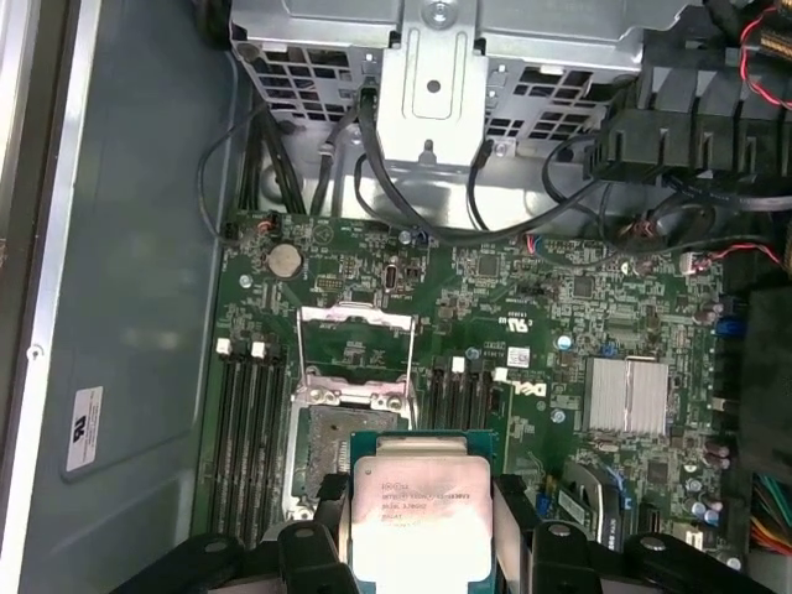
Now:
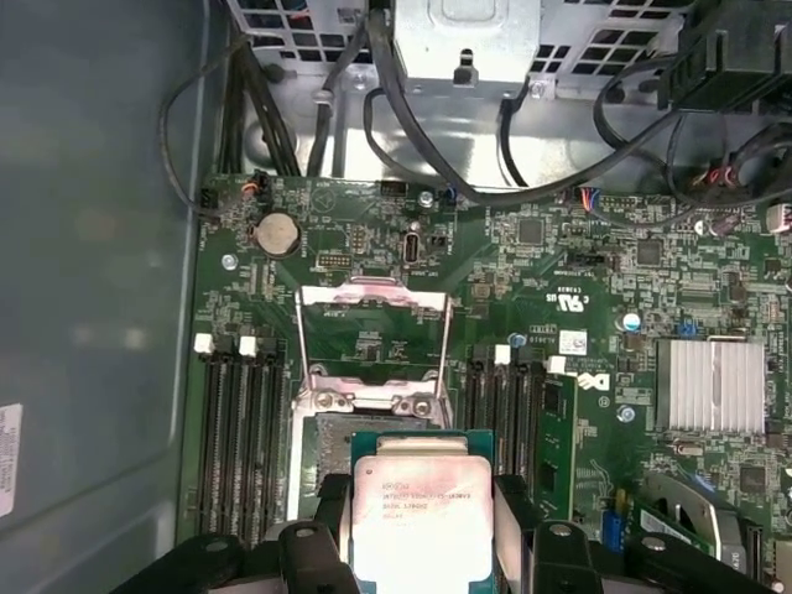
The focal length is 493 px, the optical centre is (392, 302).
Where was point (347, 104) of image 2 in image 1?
[345, 155]
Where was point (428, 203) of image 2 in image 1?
[407, 240]
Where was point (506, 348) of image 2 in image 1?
[462, 359]
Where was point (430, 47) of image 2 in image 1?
[401, 136]
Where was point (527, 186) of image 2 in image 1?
[487, 229]
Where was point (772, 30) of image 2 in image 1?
[658, 132]
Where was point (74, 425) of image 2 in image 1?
[132, 404]
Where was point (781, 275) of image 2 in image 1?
[689, 309]
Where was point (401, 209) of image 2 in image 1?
[385, 244]
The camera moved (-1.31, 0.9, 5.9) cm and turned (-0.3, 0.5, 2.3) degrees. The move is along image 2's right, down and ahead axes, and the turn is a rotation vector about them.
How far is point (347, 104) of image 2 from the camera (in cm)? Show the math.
Same point in image 1: (345, 155)
Lens distortion: small
With the camera's turn undone = (345, 155) rotated by (0.3, -0.5, -2.3) degrees = (335, 154)
Shift in y = 154 − 104 = 50 px
Pixels from centre = 154 − 302 = -148 px
Depth = (focal length × move down − pixels from centre × move ahead) / shift = (493 × 0.9 − (-148) × 5.9) / 50 = (443.7 − (-873.2)) / 50 = 1316.9 / 50 = 26.3 cm
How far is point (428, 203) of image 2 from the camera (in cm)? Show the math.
Same point in image 1: (407, 240)
Lens distortion: small
With the camera's turn undone = (407, 240) rotated by (0.3, -0.5, -2.3) degrees = (400, 237)
Shift in y = 237 − 203 = 34 px
Pixels from centre = 237 − 302 = -65 px
Depth = (focal length × move down − pixels from centre × move ahead) / shift = (493 × 0.9 − (-65) × 5.9) / 34 = (443.7 − (-383.5)) / 34 = 827.2 / 34 = 24.3 cm
